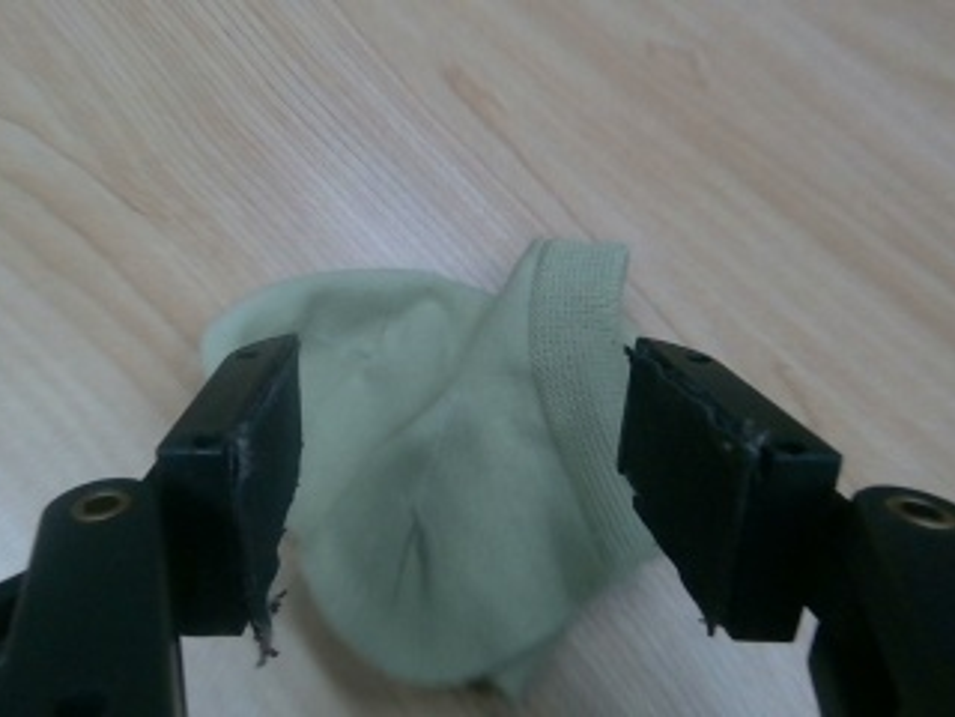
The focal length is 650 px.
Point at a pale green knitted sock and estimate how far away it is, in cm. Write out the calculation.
Location: (467, 530)
Opposite edges: (410, 274), (468, 679)
Apparent span = √((468 − 410)² + (679 − 274)²) = 409 px
Actual span ≈ 8.1 cm
Distance = focal length × actual span ÷ apparent span = 650 × 8.1 ÷ 409 = 12.9 cm
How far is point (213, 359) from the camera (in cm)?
12.0
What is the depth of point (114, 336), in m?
0.148
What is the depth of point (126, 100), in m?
0.173
